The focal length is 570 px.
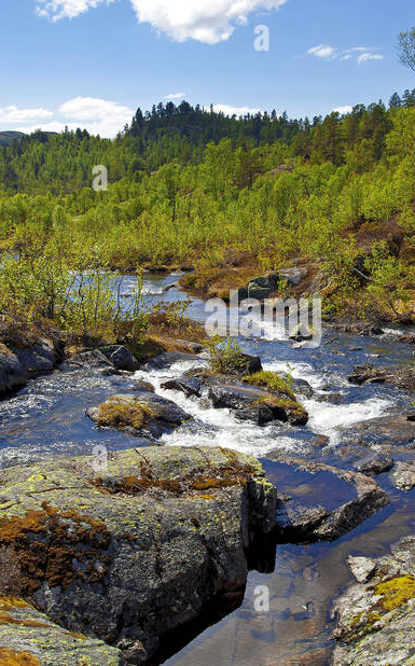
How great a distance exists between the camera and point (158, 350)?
1265 inches

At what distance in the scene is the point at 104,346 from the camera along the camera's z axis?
3022cm

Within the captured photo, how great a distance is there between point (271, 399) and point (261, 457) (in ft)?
14.6

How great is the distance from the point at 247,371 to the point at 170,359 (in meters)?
4.52

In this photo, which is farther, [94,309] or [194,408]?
[94,309]

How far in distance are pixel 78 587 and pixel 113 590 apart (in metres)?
0.62

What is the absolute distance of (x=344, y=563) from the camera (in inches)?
508

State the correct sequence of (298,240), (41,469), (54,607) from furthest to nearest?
(298,240) → (41,469) → (54,607)

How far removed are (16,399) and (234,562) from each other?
13.5 meters

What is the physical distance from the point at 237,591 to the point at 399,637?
3.64 metres

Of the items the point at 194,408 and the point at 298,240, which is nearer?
the point at 194,408

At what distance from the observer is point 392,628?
9.56 metres

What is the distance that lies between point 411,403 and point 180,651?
18.4m

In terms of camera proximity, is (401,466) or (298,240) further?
(298,240)

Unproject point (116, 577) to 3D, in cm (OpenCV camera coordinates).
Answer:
(-154, 430, 993)

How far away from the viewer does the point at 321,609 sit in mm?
11298

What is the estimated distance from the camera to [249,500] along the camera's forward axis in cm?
1354

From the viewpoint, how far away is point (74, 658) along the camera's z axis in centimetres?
684

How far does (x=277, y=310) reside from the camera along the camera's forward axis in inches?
2143

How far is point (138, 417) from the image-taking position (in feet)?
65.8

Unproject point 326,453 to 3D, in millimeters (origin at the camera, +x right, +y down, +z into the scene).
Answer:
(4258, 4313, 19690)

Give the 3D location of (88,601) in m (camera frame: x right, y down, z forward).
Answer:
(-1.93, 4.50, 9.46)

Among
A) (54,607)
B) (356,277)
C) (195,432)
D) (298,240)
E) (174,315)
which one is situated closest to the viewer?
(54,607)
